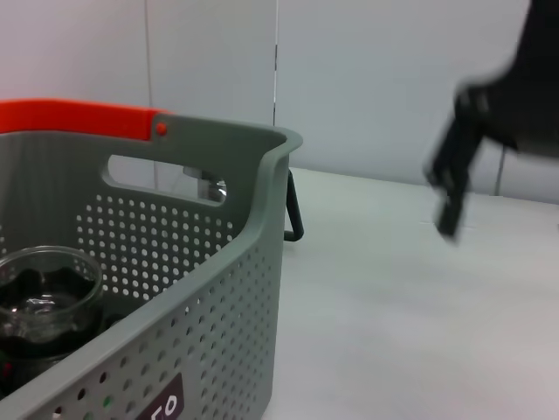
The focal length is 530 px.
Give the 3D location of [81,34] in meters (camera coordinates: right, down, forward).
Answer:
(-0.174, -0.161, 0.486)

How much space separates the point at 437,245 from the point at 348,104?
1.114 ft

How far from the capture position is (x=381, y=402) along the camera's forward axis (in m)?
0.388

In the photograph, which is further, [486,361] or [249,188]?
[486,361]

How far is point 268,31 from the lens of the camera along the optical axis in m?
0.880

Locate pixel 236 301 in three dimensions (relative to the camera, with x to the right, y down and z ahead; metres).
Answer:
(-0.020, 0.047, 0.280)

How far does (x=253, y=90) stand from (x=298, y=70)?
10.0cm

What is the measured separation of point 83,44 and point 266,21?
0.442 meters

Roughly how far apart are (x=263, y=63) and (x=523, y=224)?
46.9 cm

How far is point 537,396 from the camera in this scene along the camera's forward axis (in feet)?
1.305

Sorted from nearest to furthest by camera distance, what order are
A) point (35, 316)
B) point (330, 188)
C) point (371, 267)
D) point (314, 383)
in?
1. point (35, 316)
2. point (314, 383)
3. point (371, 267)
4. point (330, 188)

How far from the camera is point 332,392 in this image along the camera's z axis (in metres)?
0.396

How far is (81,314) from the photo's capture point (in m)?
0.347

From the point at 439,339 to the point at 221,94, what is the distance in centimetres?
46.1

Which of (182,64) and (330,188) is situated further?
(330,188)

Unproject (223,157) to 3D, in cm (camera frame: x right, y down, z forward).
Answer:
(-3.6, -3.9, 37.5)

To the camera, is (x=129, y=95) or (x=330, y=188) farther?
(x=330, y=188)

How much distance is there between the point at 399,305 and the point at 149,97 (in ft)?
1.142

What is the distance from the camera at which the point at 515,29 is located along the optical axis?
0.780m

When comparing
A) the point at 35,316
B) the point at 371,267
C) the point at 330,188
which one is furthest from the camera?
the point at 330,188

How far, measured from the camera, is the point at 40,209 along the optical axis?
434mm

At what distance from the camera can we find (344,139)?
922 mm

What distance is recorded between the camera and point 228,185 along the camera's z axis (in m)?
0.381
